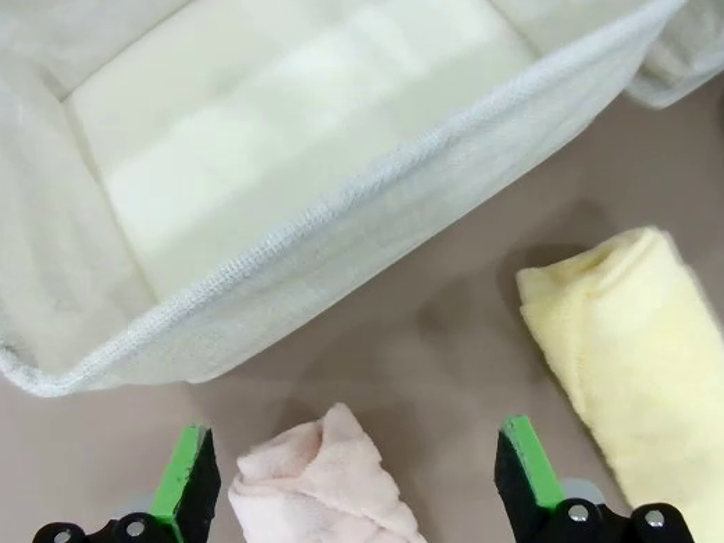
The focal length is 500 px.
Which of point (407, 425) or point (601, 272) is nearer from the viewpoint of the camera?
point (601, 272)

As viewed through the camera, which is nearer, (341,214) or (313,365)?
(341,214)

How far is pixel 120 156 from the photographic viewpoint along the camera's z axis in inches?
10.56

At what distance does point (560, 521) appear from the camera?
0.291 feet

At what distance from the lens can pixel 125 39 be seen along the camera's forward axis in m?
0.267

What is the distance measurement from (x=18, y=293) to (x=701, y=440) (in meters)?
0.282

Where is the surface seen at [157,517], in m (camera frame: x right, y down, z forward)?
(-0.044, 0.053, 0.094)

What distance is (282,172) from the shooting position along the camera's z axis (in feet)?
0.863

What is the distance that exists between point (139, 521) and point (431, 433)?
18.3 centimetres

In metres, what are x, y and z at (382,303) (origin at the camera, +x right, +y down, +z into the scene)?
(0.011, 0.016, 0.259)

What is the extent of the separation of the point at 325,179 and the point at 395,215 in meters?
0.111

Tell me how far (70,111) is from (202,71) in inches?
3.58

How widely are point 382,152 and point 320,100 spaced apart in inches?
1.81

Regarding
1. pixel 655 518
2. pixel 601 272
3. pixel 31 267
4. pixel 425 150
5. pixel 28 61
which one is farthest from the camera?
pixel 28 61

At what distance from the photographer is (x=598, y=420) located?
0.681 ft

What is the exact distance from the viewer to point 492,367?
0.253 m

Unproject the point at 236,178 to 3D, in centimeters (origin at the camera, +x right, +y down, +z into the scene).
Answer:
(-6.7, -5.1, 26.4)

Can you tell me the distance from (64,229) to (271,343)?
0.386 feet

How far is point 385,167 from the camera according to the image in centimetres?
12.5

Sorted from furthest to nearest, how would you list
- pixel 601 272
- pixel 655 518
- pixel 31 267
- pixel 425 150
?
pixel 601 272 > pixel 31 267 > pixel 425 150 > pixel 655 518

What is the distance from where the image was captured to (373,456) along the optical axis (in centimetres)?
21.0

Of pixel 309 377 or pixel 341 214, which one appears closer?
pixel 341 214

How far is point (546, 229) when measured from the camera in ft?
0.852
